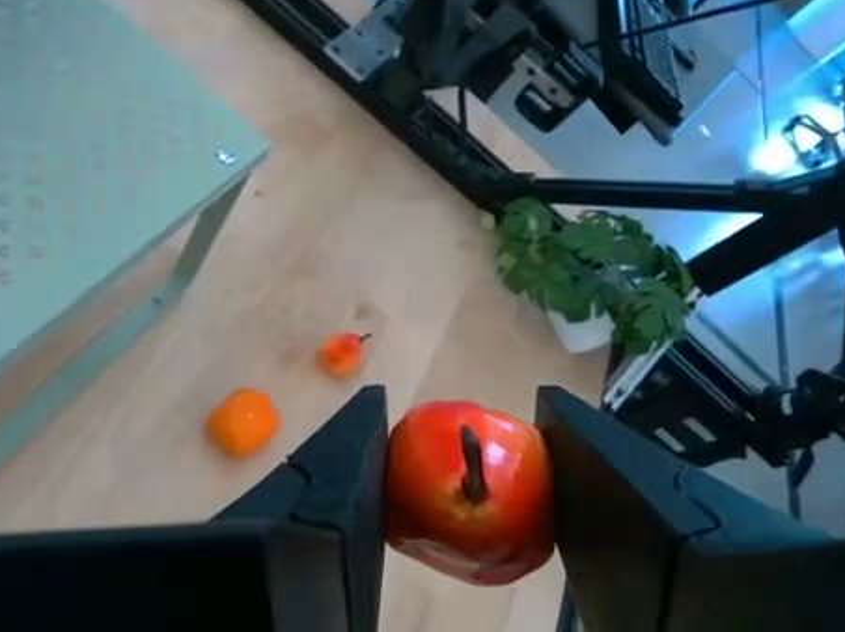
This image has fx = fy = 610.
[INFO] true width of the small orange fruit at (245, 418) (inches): 1.7
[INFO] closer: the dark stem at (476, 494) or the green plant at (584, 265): dark stem
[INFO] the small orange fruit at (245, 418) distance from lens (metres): 0.373
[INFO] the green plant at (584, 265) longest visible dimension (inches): 7.9
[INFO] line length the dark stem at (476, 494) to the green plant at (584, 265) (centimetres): 52.6
